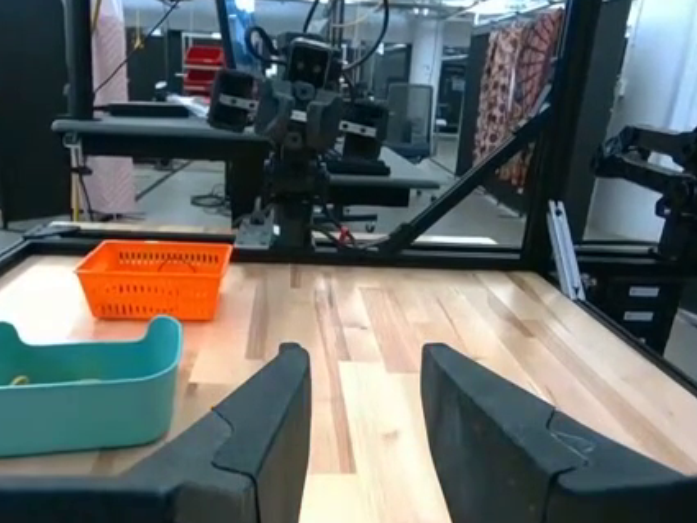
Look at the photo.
<question>Gripper needs to face the smooth teal basket at x=43, y=399. What's the shift across and up/down? I need it in cm.</question>
<answer>18.0 left; 12.8 down</answer>
<question>What is the forward (approach-axis) distance from the jaw tips to the smooth teal basket at x=43, y=399? I need it in cm.</question>
<answer>18.1</answer>
